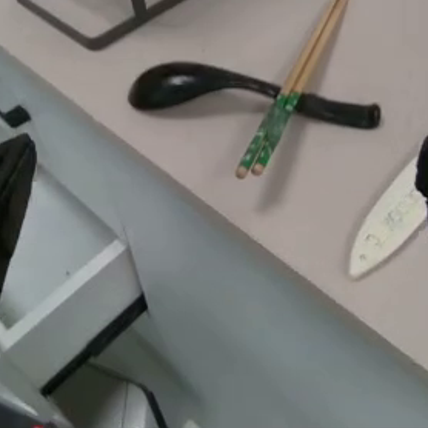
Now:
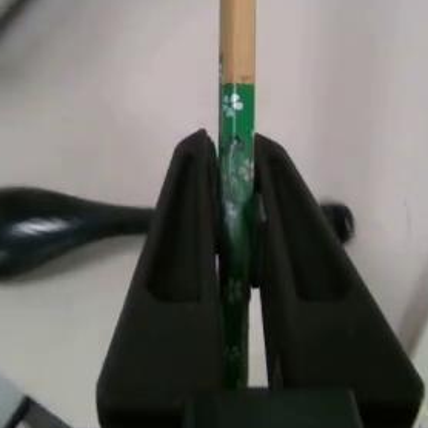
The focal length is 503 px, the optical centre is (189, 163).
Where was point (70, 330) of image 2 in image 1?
[188, 140]
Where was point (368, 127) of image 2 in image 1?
[389, 76]
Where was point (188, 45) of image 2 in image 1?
[283, 25]
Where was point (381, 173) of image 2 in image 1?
[393, 98]
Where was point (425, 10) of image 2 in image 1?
out of view
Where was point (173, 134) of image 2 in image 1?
[266, 64]
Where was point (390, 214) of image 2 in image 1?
[395, 118]
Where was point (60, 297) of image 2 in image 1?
[185, 126]
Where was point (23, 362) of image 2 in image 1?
[159, 150]
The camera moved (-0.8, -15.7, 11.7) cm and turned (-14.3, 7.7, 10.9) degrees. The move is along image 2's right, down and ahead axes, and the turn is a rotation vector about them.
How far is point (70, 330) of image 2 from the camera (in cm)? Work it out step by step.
Match in image 1: (188, 140)
Lens distortion: small
With the camera's turn undone = (188, 140) rotated by (14.3, -7.7, -10.9) degrees = (101, 17)
Disparity in y = 17 - 330 = -313 px
Pixels from centre = 17 - 163 = -146 px
Depth = (focal length · move down - pixels from centre · move ahead) / disparity = (503 · (-15.7) - (-146) · 11.7) / (-313) = (-7897.1 - (-1708.2)) / (-313) = -6188.9 / (-313) = 19.8 cm
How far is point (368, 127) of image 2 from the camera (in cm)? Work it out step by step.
Match in image 1: (389, 76)
Lens distortion: small
With the camera's turn undone = (389, 76) rotated by (14.3, -7.7, -10.9) degrees = (295, -87)
Disparity in y = -87 - 127 = -214 px
Pixels from centre = -87 - 163 = -250 px
Depth = (focal length · move down - pixels from centre · move ahead) / disparity = (503 · (-15.7) - (-250) · 11.7) / (-214) = (-7897.1 - (-2925)) / (-214) = -4972.1 / (-214) = 23.2 cm
